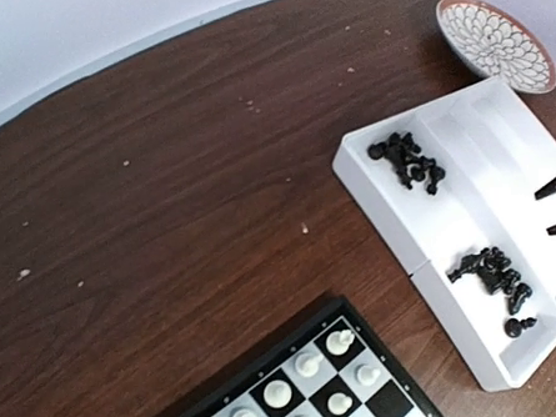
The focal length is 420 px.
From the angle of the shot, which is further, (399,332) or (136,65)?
(136,65)

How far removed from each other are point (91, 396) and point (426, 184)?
0.365 meters

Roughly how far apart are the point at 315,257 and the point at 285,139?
12.7 cm

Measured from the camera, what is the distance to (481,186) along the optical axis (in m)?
0.425

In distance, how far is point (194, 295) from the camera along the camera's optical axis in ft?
1.084

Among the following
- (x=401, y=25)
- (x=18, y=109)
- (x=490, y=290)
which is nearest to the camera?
(x=490, y=290)

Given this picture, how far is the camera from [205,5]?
0.505 metres

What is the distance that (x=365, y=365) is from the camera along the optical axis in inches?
12.05

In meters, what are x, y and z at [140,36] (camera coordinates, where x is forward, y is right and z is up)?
(0.468, -0.166, 0.212)

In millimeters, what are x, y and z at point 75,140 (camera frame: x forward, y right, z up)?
(384, -201, 70)

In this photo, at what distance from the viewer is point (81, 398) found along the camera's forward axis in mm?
277

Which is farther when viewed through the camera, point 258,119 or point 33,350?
point 258,119

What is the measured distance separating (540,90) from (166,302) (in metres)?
0.536

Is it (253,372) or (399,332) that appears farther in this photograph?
(399,332)

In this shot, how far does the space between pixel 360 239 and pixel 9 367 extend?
32.5 cm

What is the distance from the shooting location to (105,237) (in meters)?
0.342

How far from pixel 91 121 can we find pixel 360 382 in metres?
0.351

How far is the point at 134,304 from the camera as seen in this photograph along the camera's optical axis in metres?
0.319

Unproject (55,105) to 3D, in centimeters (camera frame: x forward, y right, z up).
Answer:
(40.1, -23.7, 11.4)

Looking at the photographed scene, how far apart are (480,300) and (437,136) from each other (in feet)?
0.615

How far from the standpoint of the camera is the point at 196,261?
344mm

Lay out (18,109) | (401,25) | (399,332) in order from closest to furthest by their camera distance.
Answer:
(399,332), (18,109), (401,25)

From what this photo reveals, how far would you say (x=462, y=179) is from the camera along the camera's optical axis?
39.6 centimetres
